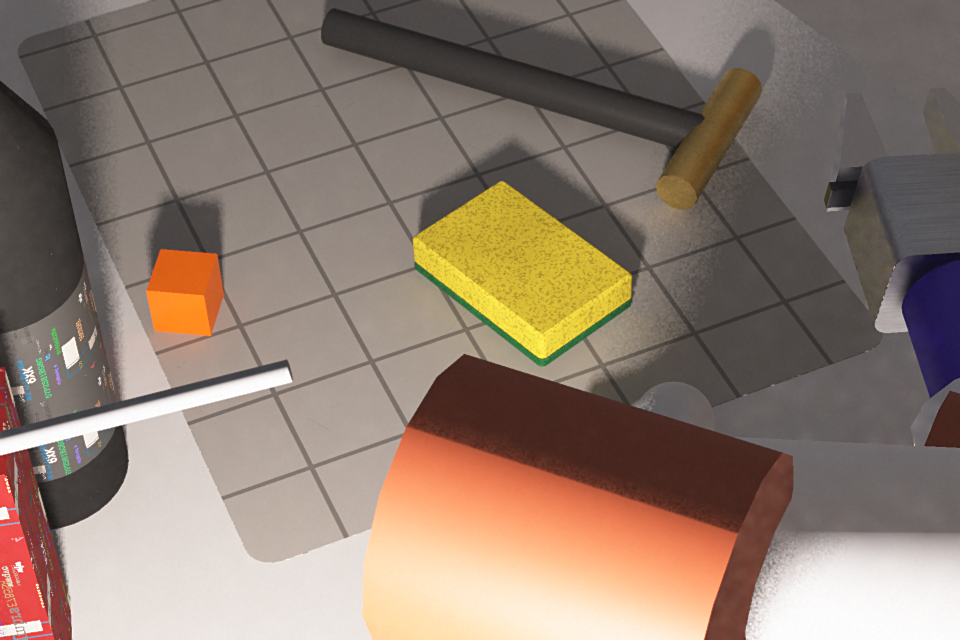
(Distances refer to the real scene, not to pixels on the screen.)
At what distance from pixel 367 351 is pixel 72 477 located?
0.195m

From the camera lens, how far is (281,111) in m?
1.423

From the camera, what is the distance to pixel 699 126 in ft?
4.469

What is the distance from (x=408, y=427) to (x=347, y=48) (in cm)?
76.4

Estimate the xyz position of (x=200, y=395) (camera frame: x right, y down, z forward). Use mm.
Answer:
(-79, 21, 624)

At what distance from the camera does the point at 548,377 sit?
4.123ft

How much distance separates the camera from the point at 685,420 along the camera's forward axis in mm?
1179

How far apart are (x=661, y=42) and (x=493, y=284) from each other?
0.897 feet

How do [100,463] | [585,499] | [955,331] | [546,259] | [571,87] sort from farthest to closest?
[571,87] > [546,259] > [100,463] > [955,331] > [585,499]

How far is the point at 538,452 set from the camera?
71.0cm

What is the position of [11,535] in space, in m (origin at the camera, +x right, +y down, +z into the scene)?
(-0.214, 0.098, 1.006)

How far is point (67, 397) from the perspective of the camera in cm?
113.1

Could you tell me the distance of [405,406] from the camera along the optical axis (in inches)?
49.01

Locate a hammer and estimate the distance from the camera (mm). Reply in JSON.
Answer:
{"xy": [569, 96], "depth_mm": 1391}

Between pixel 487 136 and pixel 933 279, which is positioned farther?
pixel 487 136

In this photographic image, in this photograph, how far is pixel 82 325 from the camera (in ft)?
3.666

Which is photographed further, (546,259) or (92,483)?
(546,259)

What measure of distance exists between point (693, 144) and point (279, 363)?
75.8 cm
